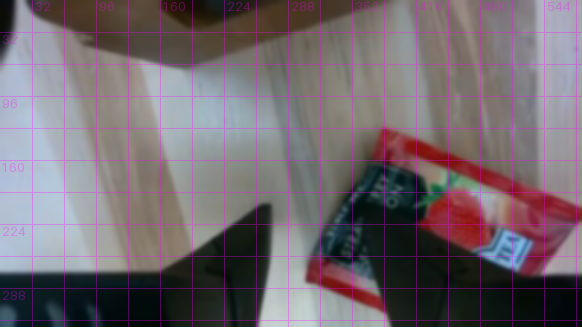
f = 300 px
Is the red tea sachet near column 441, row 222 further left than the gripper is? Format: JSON {"estimate": false}
